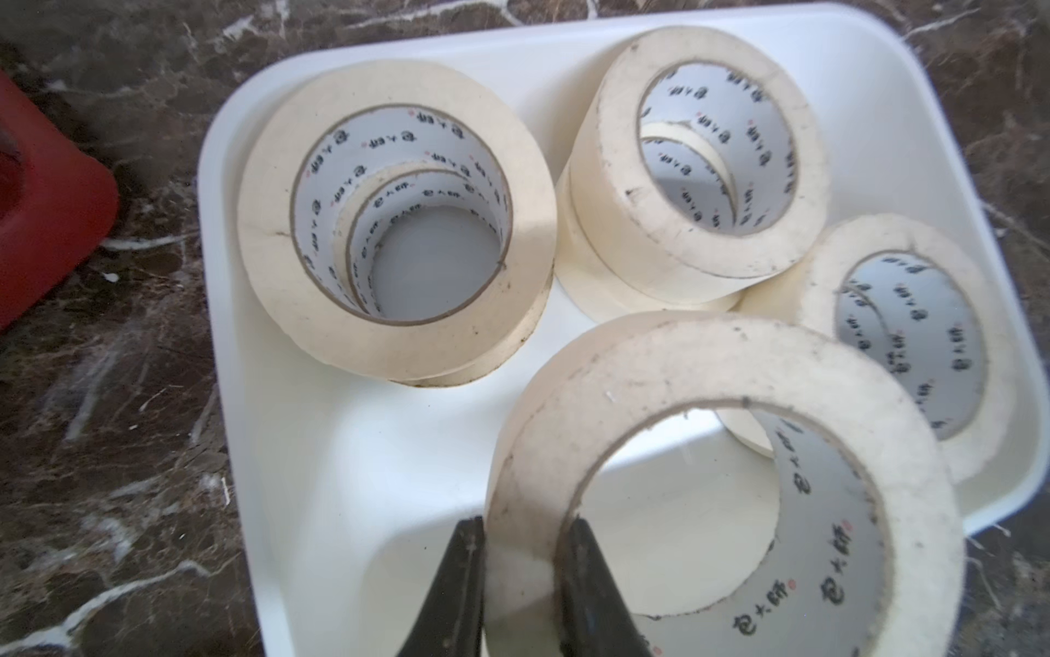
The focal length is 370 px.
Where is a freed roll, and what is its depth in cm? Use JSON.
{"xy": [698, 160], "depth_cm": 21.4}
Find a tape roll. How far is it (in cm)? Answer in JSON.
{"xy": [391, 140], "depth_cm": 16.0}
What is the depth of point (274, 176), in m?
0.135
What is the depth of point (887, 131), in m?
0.215
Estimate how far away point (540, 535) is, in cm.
8.5
